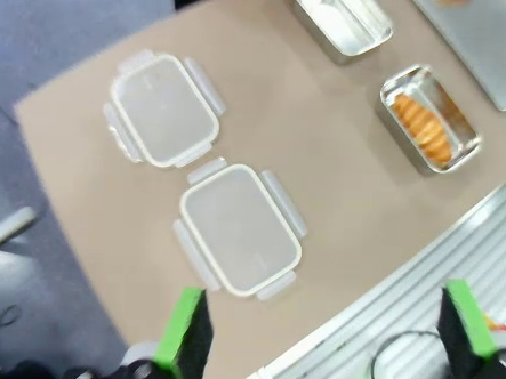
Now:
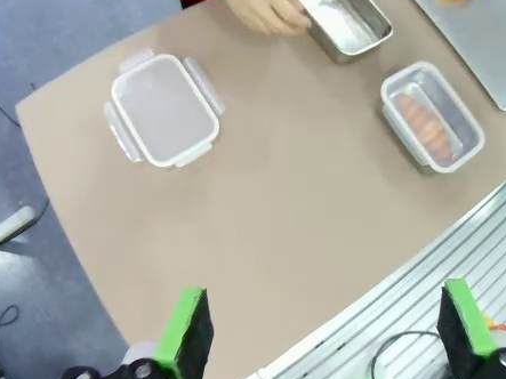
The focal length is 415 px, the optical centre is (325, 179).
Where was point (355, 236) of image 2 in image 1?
[355, 237]
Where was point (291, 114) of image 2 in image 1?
[291, 115]
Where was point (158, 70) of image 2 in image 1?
[158, 70]
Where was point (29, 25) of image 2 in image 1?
[28, 25]
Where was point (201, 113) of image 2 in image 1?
[201, 113]
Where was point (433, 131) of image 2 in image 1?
[432, 132]
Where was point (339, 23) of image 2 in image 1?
[339, 23]
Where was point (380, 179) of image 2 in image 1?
[380, 180]
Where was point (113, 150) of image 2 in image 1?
[113, 150]
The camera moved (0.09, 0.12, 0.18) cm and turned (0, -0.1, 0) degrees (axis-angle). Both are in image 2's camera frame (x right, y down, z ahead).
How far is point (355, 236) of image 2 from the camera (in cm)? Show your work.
Same point in image 1: (355, 237)
Lens distortion: small
Corrected for the turn = (355, 237) rotated by (0, 0.1, 0) degrees = (356, 237)
Shift in x = 356 − 355 = 1 px, too small to triangulate
Depth by eye ≈ 66.2 cm
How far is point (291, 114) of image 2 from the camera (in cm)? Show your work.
Same point in image 1: (291, 115)
Lens distortion: small
Corrected for the turn = (291, 115) rotated by (0, 0.1, 0) degrees = (292, 115)
Shift in x = 292 − 291 = 1 px, too small to triangulate
Depth by eye ≈ 69.3 cm
